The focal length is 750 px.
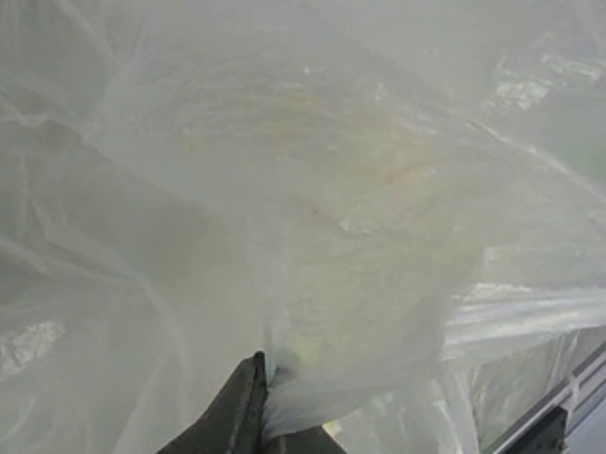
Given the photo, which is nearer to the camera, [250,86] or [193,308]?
[250,86]

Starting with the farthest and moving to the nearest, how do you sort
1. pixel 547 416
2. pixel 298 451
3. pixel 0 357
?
pixel 547 416 → pixel 0 357 → pixel 298 451

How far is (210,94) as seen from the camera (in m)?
0.235

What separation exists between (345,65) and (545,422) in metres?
0.522

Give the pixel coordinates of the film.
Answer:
[265,174]

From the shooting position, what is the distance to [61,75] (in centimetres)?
24.6

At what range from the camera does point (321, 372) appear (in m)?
0.136

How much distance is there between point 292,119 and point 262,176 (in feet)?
0.062

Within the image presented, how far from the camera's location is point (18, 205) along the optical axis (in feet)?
0.818

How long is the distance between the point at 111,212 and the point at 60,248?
0.022m

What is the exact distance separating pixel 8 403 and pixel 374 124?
0.530 feet

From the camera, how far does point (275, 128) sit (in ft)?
0.739

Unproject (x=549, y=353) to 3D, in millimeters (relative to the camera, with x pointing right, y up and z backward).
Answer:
(210, -108, -628)

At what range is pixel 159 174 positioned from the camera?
0.254 m

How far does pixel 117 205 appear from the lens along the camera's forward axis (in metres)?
0.266

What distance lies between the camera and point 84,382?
0.275m

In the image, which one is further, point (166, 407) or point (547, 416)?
point (547, 416)

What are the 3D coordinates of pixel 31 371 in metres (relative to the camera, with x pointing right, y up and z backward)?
(-0.098, -0.052, -0.264)
